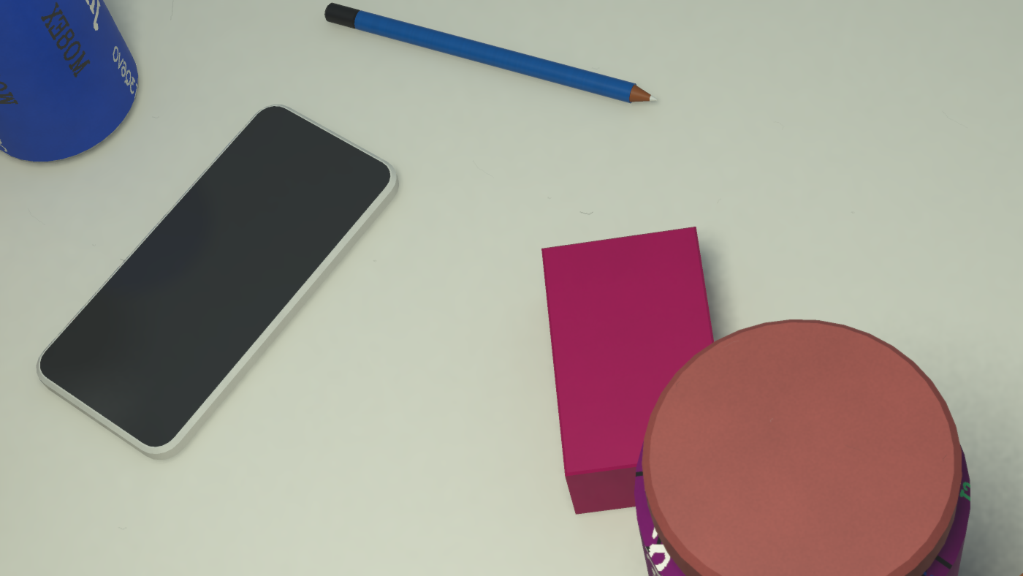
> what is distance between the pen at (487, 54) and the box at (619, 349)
15.8 centimetres
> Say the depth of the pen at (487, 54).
71.1 centimetres
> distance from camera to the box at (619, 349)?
60.8 centimetres
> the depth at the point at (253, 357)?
66.0 centimetres
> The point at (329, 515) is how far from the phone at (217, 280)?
10.4 centimetres
